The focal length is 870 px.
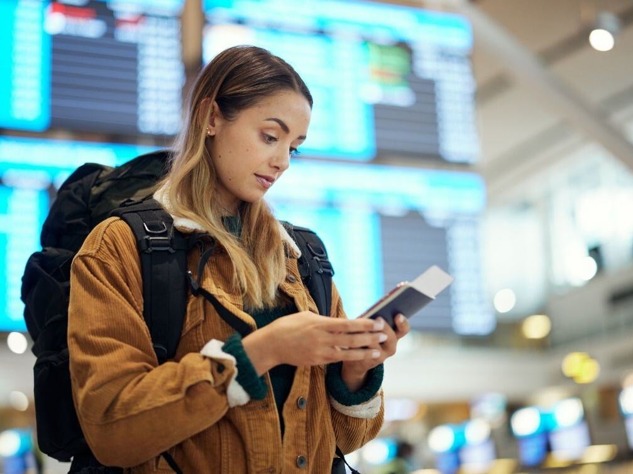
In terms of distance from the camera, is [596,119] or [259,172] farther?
[596,119]

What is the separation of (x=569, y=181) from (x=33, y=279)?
44.9 feet

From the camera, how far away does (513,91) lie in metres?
11.1

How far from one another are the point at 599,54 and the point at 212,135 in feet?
29.3

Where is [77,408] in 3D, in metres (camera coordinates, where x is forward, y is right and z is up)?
(1.67, -0.46, -0.33)

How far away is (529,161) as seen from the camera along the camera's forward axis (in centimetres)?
1392

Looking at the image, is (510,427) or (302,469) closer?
(302,469)

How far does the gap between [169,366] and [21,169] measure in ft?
12.0

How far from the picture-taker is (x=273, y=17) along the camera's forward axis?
18.8 ft

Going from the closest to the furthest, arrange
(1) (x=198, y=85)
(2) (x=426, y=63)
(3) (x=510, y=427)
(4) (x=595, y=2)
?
1. (1) (x=198, y=85)
2. (2) (x=426, y=63)
3. (4) (x=595, y=2)
4. (3) (x=510, y=427)

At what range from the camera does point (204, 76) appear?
6.81 ft

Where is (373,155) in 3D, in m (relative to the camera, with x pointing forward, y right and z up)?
(5.76, 0.38, 0.54)

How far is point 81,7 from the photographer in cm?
528

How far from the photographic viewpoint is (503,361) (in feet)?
41.8

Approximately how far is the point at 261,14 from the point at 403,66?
105 centimetres

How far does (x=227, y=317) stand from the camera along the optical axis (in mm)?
1776

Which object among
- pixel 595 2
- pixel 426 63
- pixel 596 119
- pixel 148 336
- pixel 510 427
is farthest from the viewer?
pixel 510 427

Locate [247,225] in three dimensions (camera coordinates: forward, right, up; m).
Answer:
(2.05, -0.16, 0.03)

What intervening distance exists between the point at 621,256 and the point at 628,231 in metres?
0.46

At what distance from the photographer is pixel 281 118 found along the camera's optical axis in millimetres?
1982

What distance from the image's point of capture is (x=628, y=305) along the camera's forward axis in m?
13.3

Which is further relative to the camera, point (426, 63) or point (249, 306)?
point (426, 63)

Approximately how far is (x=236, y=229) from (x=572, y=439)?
1075 centimetres
